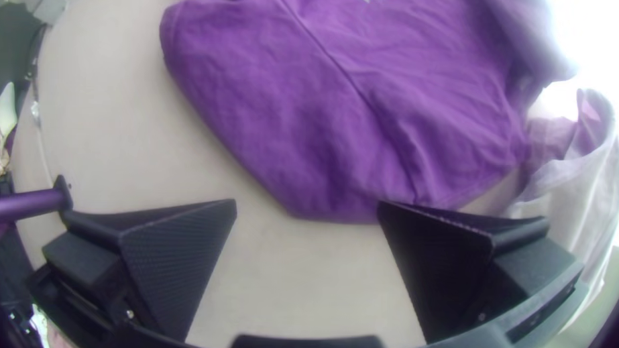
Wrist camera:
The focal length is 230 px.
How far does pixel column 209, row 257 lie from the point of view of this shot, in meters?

0.082

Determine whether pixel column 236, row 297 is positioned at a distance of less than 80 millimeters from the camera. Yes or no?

no

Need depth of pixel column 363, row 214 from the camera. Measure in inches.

5.4

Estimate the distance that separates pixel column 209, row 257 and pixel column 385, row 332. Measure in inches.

7.3

